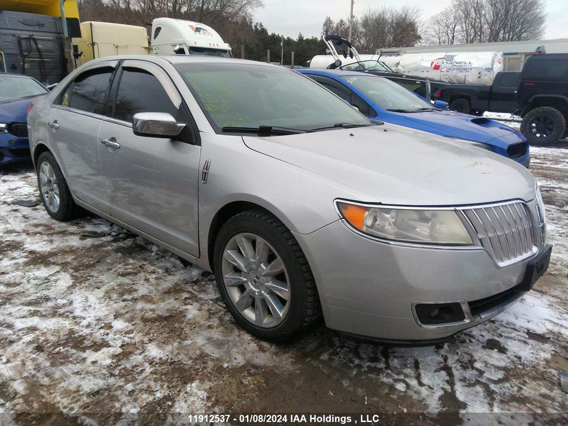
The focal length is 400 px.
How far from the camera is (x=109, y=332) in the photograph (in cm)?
241

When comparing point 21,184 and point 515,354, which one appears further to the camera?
point 21,184

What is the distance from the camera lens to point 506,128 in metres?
5.71

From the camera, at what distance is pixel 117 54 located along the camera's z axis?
13.6 m

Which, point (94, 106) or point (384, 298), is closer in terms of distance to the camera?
point (384, 298)

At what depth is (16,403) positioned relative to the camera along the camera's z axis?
1.88m

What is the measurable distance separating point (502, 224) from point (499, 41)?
59.0 metres

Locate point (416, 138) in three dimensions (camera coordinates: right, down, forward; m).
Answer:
(0.95, -0.53, 2.88)

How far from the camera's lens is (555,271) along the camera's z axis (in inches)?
130

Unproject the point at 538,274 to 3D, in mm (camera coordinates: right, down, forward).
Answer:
(1359, 329, 2154)

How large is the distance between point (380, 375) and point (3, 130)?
620 centimetres

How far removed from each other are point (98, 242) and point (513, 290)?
131 inches

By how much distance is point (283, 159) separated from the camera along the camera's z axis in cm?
216

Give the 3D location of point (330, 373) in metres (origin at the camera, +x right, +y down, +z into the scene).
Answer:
(0.24, 0.84, 2.12)

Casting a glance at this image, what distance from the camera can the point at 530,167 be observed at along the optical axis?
24.6 feet

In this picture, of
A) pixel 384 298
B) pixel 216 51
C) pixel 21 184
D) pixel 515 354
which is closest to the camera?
pixel 384 298

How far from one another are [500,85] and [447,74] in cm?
579

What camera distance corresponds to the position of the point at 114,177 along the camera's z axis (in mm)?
3125

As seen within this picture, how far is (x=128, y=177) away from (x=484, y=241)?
7.83 ft

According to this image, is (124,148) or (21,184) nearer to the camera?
(124,148)

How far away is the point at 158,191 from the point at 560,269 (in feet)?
10.7

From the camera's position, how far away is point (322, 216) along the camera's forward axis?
189 cm

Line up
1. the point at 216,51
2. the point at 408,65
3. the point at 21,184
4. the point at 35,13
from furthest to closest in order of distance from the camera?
the point at 408,65 > the point at 216,51 > the point at 35,13 > the point at 21,184
